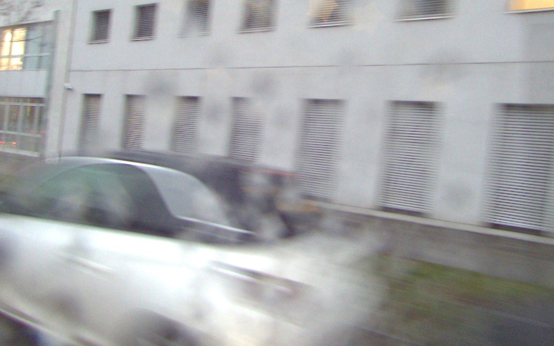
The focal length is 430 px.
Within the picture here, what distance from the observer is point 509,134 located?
10.7 metres

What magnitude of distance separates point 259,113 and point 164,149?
417cm

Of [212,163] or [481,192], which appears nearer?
[481,192]

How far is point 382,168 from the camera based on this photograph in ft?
39.5

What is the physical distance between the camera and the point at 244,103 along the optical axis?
14595 mm

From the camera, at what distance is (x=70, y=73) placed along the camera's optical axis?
19.2 metres

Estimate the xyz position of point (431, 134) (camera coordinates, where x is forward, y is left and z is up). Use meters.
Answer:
(11.55, -4.09, 0.97)

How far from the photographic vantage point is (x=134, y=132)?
17.2 meters

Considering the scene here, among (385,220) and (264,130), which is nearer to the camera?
(385,220)

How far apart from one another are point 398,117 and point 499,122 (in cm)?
250

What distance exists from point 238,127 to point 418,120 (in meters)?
5.95

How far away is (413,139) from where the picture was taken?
11.8 meters

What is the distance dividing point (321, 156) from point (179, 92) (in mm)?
6099

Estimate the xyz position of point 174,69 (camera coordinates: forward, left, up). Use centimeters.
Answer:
(1605, 382, 369)

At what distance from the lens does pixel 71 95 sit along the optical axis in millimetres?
19208

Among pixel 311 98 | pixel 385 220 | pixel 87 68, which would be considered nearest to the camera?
pixel 385 220

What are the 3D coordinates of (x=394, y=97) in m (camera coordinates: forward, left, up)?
(11.91, -3.21, 1.98)

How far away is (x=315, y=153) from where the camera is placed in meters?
13.2

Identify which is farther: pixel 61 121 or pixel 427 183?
pixel 61 121

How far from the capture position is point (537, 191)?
1033cm

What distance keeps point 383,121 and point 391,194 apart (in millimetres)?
1961

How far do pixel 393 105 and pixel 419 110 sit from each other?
72 centimetres

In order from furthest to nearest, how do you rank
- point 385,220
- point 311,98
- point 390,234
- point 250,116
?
point 250,116, point 311,98, point 385,220, point 390,234
